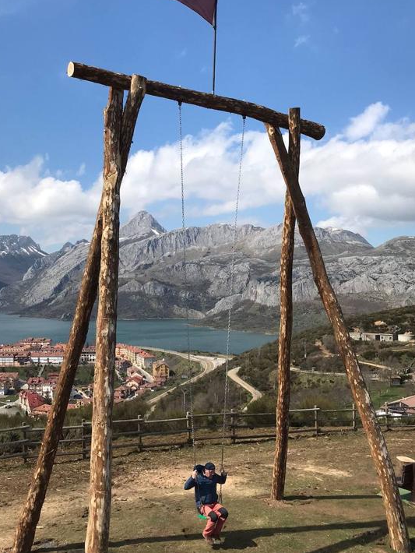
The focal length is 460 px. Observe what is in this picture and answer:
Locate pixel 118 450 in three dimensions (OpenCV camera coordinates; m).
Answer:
(-2.55, 5.00, 12.94)

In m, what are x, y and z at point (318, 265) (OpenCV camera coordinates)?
(1.80, -0.17, 7.53)

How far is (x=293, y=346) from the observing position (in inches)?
2586

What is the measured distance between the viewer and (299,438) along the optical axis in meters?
14.2

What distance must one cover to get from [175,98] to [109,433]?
4854mm

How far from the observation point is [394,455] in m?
11.8

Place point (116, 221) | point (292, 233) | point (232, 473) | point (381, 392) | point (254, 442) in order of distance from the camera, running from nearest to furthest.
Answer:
point (116, 221) → point (292, 233) → point (232, 473) → point (254, 442) → point (381, 392)

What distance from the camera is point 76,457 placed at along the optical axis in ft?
40.4

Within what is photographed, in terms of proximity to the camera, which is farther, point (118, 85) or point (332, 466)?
point (332, 466)

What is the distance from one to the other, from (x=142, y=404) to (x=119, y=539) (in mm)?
13494

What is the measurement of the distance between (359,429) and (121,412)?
8.90m

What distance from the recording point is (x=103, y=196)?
5967 mm

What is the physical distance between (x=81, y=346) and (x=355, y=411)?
38.5ft

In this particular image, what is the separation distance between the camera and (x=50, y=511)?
809cm

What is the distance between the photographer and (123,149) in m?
6.16

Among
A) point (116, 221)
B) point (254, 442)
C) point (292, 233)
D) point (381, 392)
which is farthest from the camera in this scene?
point (381, 392)

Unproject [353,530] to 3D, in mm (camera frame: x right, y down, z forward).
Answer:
(2215, 3840, 6887)

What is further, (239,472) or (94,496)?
(239,472)

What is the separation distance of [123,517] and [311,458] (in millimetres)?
5625

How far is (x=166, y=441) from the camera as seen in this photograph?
556 inches

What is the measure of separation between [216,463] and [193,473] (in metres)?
5.03

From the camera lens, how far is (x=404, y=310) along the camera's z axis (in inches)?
3092

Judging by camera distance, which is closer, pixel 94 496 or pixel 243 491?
pixel 94 496
